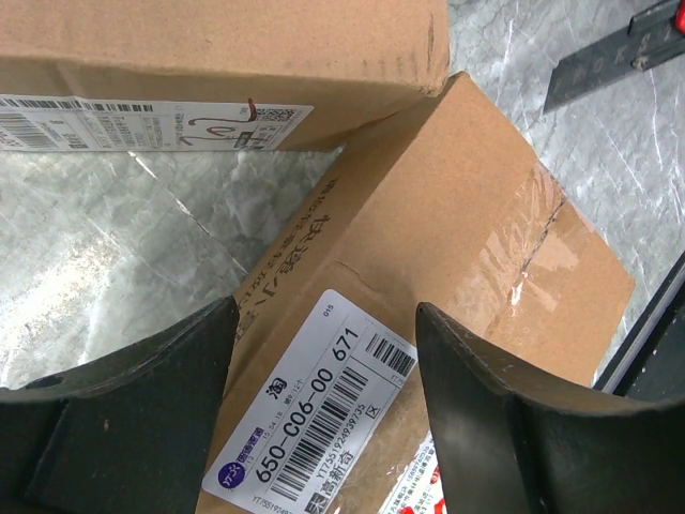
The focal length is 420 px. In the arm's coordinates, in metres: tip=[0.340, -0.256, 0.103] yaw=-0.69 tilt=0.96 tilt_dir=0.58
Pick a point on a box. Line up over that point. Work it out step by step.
Box: at (439, 209)
Where the gripper would land: (324, 309)
Error right in the picture: about 0.044 m
Error up in the picture: about 0.038 m
Picture right, in the arm's axes = (cos(yaw), sin(yaw)) = (cos(-0.69), sin(-0.69)) = (0.771, -0.637)
Picture up, in the arm's axes = (-sin(yaw), cos(yaw)) = (0.637, 0.771)
Move = error right * picture right + error up * picture up = 0.044 * (0.771, -0.637) + 0.038 * (0.637, 0.771) = (0.058, 0.001) m
Goal = tip + move = (0.340, -0.256) + (0.058, 0.001) = (0.398, -0.255) m
Distance to move = sqrt(0.058^2 + 0.001^2) = 0.058 m
Lined up to begin with (within 0.02 m)? 0.058 >= 0.02, so no
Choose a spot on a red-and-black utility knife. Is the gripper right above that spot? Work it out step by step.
Red-and-black utility knife: at (653, 40)
Where the gripper would land: (324, 309)
Error right in the picture: about 0.097 m
Error up in the picture: about 0.093 m
Picture right, in the arm's axes = (cos(yaw), sin(yaw)) = (cos(-0.69), sin(-0.69)) = (0.771, -0.637)
Picture up, in the arm's axes = (-sin(yaw), cos(yaw)) = (0.637, 0.771)
Move = error right * picture right + error up * picture up = 0.097 * (0.771, -0.637) + 0.093 * (0.637, 0.771) = (0.134, 0.010) m
Goal = tip + move = (0.340, -0.256) + (0.134, 0.010) = (0.474, -0.246) m
Distance to move = sqrt(0.134^2 + 0.010^2) = 0.134 m
Lined up (within 0.02 m)? 0.134 >= 0.02, so no
